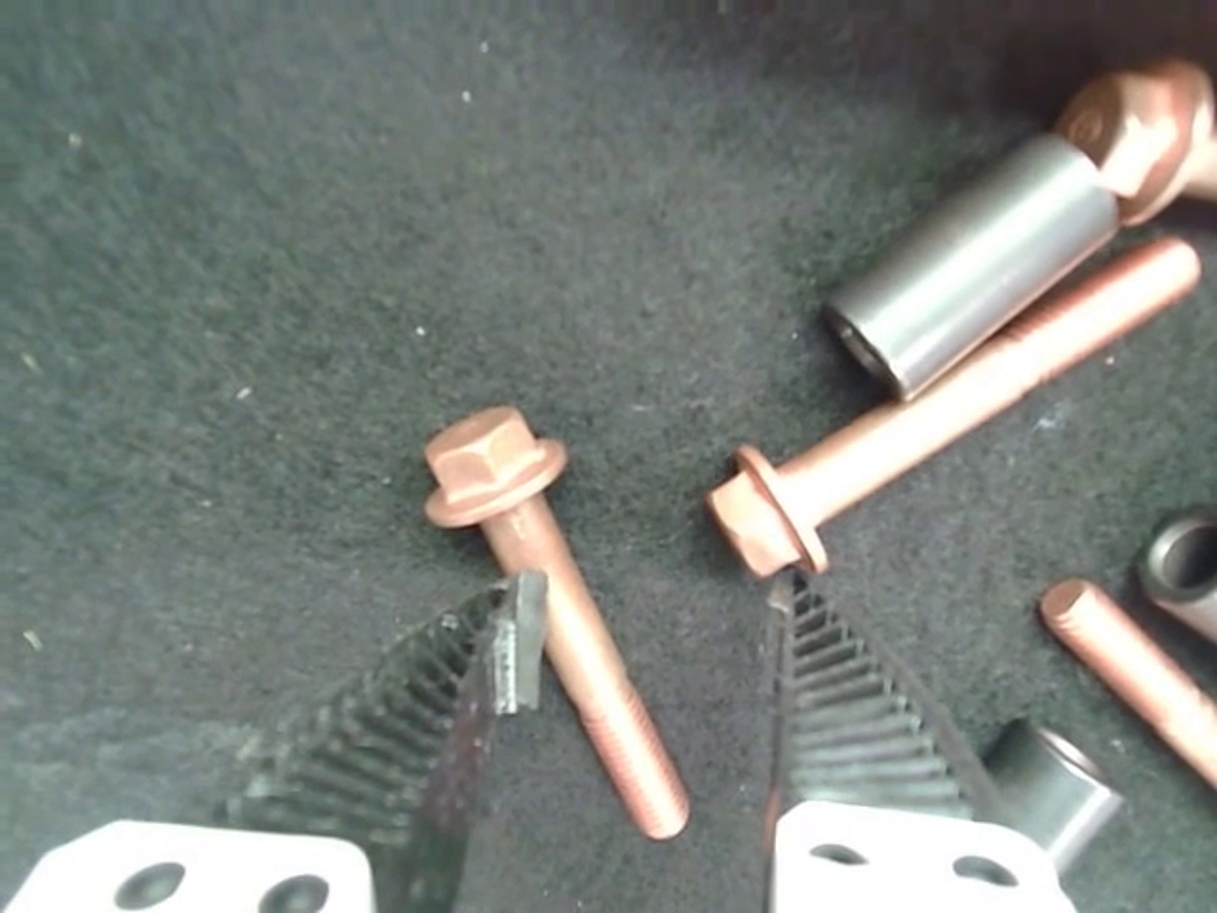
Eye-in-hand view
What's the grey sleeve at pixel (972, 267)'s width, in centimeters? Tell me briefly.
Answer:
Around 1.7 centimeters, I'd say.
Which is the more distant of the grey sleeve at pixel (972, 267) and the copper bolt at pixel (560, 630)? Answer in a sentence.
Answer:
The copper bolt is the farther one.
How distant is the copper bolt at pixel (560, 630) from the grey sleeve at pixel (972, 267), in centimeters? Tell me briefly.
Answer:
Looks like 7.3 centimeters.
